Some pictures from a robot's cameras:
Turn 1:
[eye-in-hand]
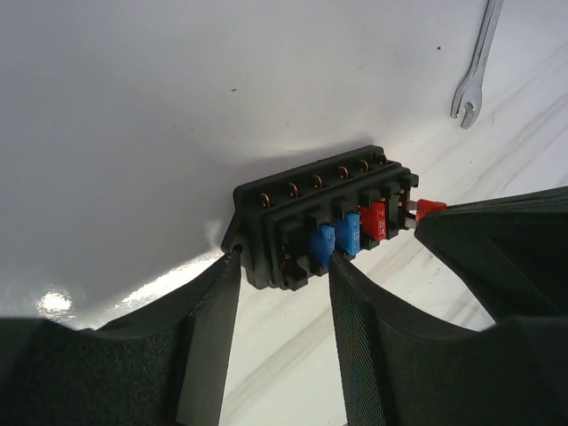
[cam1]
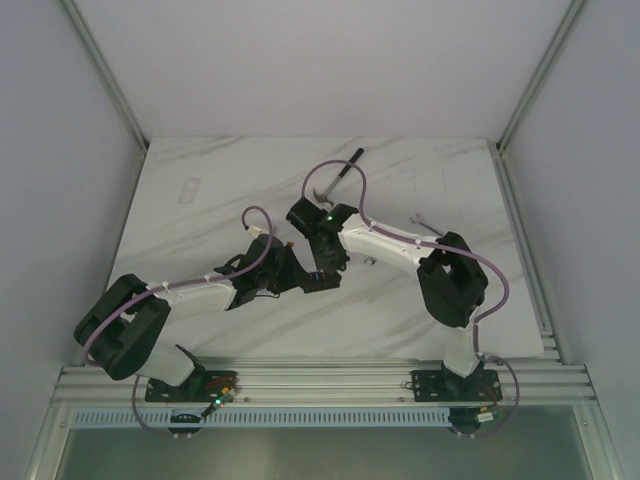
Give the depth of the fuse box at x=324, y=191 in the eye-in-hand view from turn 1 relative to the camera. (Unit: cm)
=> 16.2 centimetres
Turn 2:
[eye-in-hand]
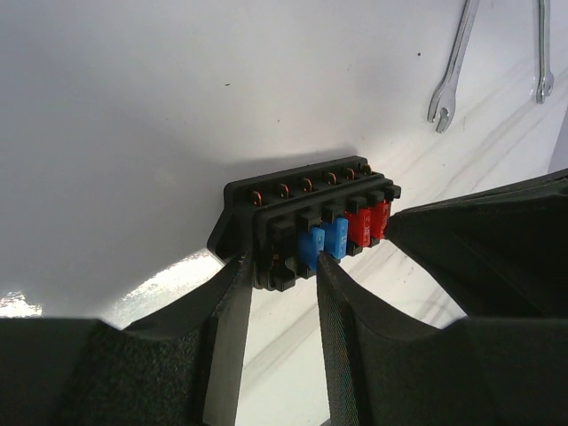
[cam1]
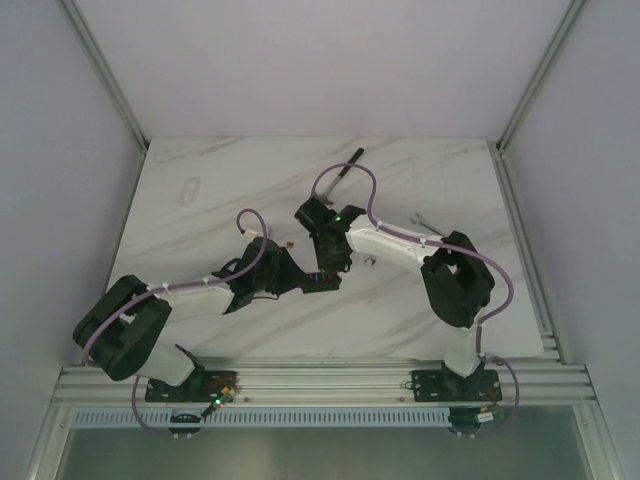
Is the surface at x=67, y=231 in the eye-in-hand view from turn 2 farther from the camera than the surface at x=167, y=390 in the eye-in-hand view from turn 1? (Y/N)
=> Y
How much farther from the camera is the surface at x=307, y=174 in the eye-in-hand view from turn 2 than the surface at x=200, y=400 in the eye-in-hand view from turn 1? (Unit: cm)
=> 8.4 centimetres
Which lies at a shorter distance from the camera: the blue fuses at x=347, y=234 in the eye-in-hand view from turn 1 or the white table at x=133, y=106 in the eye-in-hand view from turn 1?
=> the white table
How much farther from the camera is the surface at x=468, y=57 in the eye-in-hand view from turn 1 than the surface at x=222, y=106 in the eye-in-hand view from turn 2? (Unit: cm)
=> 9.6 centimetres
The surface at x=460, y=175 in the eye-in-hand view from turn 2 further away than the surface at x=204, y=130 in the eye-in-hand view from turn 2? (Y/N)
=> Y
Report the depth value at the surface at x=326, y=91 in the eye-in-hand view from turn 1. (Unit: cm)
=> 17.2 centimetres
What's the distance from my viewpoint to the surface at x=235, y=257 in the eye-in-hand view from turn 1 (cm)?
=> 13.8 centimetres
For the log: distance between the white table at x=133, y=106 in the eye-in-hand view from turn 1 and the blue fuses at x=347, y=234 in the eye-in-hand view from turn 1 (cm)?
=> 10.1 centimetres
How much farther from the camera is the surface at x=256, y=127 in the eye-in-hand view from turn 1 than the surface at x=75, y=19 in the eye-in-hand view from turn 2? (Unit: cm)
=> 5.3 centimetres
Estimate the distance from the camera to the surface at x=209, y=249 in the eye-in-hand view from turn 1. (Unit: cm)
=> 15.7 centimetres
